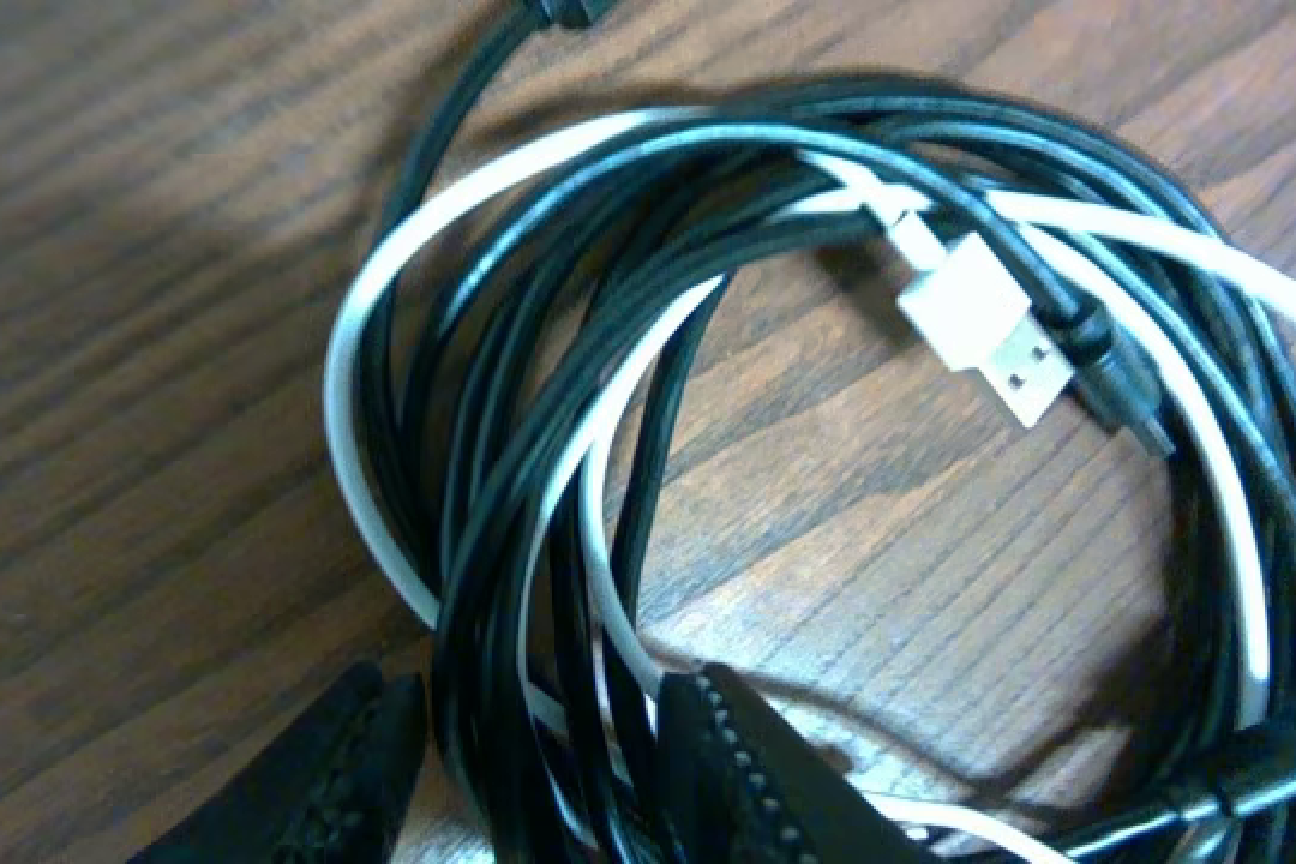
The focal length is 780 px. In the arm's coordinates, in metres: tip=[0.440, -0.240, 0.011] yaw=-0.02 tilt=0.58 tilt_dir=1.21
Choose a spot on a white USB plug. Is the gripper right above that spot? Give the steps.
White USB plug: pixel (963, 303)
Going straight down, the gripper lands at: (525, 698)
Gap right in the picture ~ 0.059 m
Gap up in the picture ~ 0.053 m
Picture right, in the arm's axes = (cos(yaw), sin(yaw)) = (cos(-0.02), sin(-0.02)) = (1.000, -0.020)
Picture up, in the arm's axes = (-sin(yaw), cos(yaw)) = (0.020, 1.000)
Move = gap right * picture right + gap up * picture up = 0.059 * (1.000, -0.020) + 0.053 * (0.020, 1.000) = (0.060, 0.052) m
Target = tip + move = (0.440, -0.240) + (0.060, 0.052) = (0.500, -0.188) m
Length of the move = sqrt(0.060**2 + 0.052**2) = 0.079 m
Lined up (within 0.02 m)? 0.079 >= 0.02, so no
